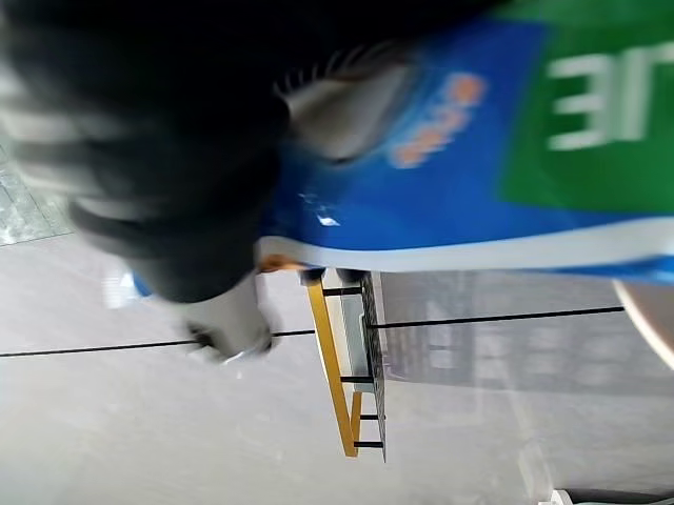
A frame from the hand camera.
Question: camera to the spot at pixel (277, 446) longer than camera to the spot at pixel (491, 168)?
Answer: yes

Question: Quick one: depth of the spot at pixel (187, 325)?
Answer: Estimated at 96 mm.

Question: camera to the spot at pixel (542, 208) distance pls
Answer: 74 mm or so.

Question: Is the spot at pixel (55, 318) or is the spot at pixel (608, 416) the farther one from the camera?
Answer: It's the spot at pixel (55, 318).

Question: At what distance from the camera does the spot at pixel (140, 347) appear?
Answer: Depth: 564 mm.

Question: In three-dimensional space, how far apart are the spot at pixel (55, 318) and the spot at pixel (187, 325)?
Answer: They're about 626 mm apart.

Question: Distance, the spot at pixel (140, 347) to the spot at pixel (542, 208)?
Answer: roughly 622 mm

